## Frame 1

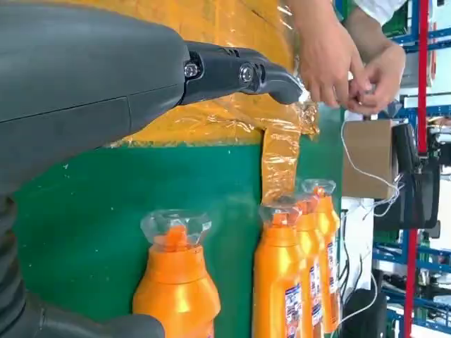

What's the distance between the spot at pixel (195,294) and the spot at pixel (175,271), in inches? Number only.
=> 1.2
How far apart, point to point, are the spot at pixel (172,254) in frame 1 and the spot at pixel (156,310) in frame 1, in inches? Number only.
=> 2.0
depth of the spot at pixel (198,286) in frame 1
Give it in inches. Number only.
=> 11.4
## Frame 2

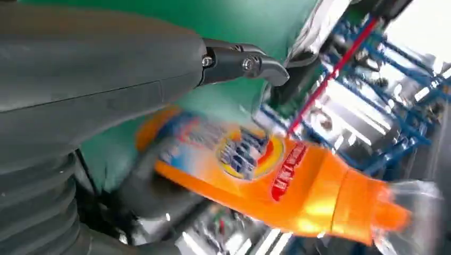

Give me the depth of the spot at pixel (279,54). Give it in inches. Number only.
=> 33.0
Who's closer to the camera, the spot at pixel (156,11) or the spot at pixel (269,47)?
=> spot at pixel (156,11)
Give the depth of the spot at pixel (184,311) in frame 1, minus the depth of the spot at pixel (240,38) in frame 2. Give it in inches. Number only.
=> -10.9
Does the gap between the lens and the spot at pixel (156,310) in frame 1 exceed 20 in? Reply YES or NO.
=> NO
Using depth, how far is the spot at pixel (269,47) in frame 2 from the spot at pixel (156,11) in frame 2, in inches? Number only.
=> 18.4
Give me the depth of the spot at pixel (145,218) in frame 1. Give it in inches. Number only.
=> 11.8
